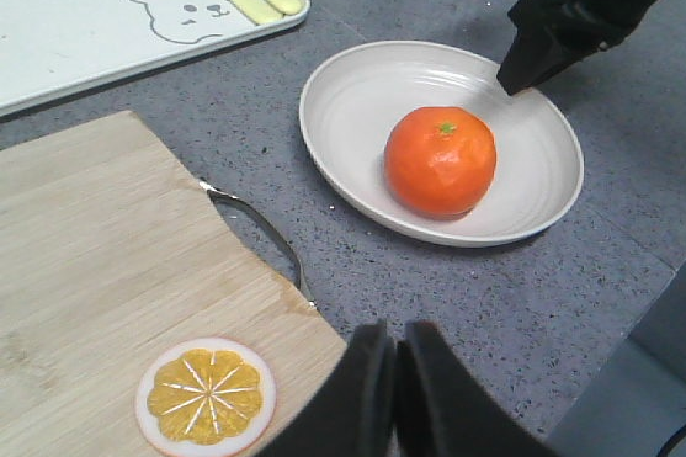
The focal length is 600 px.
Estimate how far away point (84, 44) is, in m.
0.425
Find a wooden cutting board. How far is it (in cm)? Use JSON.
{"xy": [125, 267], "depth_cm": 30.5}
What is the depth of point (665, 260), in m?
0.415
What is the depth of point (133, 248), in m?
0.313
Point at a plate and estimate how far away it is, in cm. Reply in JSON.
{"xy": [371, 84], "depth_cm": 46.1}
